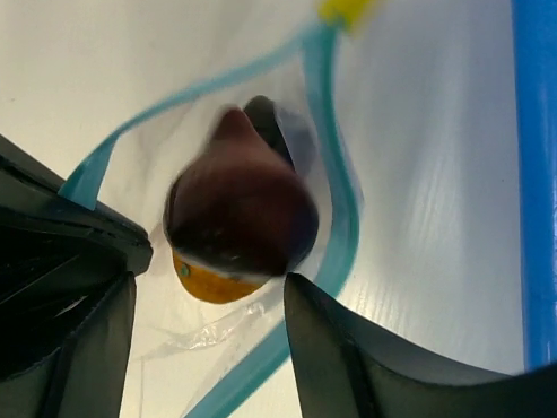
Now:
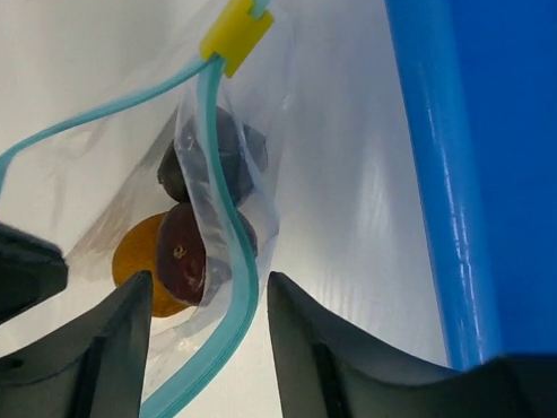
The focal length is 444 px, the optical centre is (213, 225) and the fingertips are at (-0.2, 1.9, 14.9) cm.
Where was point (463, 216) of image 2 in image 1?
out of view
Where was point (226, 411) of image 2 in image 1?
[265, 407]
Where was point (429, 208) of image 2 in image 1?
[530, 238]
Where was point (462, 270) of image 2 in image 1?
out of view
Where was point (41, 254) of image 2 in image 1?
[132, 236]
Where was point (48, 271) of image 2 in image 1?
[135, 252]
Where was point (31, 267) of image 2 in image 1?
[122, 247]
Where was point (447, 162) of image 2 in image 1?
out of view
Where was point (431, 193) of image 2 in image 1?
[534, 222]
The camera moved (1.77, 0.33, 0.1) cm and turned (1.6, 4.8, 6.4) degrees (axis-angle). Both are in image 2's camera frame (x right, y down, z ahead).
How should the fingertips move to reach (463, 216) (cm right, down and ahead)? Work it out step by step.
Match in image 1: out of view, so can't triangulate
Depth: about 14.8 cm
Right of the camera = (x - centre x) * depth / focal length = (463 - 213) * 14.8 / 444 = 8.3 cm
Down from the camera = (y - centre y) * depth / focal length = (216 - 225) * 14.8 / 444 = -0.3 cm
From the fingertips = (right, down, depth) - fingertips = (8.3, -0.3, 14.8) - (-0.2, 1.9, 14.9) = (8.5, -2.2, -0.1) cm
Between the fingers? no
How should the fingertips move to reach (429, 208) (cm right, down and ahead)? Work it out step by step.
Match in image 1: (530, 238)
Lens distortion: small
Corrected for the turn = (530, 238) rotated by (-1.6, -4.8, -6.4) degrees = (477, 218)
Shift in x = 477 - 429 = 48 px
Pixels from centre = 477 - 213 = 264 px
Depth = (focal length * move right - pixels from centre * move ahead) / shift = (444 * 1.77 - 264 * 0.1) / 48 = (785.88 - 26.4) / 48 = 759.48 / 48 = 15.8 cm
Right of the camera = (x - centre x) * depth / focal length = (429 - 213) * 15.8 / 444 = 7.7 cm
Down from the camera = (y - centre y) * depth / focal length = (208 - 225) * 15.8 / 444 = -0.6 cm
From the fingertips = (right, down, depth) - fingertips = (7.7, -0.6, 15.8) - (-0.2, 1.9, 14.9) = (7.9, -2.5, 0.9) cm
Between the fingers? no
